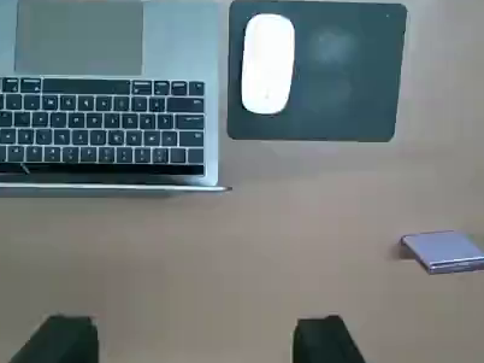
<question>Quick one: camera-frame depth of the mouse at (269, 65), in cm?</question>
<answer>53.0 cm.</answer>
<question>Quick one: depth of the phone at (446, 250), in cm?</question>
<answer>56.2 cm.</answer>
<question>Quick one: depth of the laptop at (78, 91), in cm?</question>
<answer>49.8 cm.</answer>
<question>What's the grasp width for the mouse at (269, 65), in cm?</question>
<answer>5.8 cm.</answer>
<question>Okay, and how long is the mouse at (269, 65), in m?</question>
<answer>0.113 m.</answer>
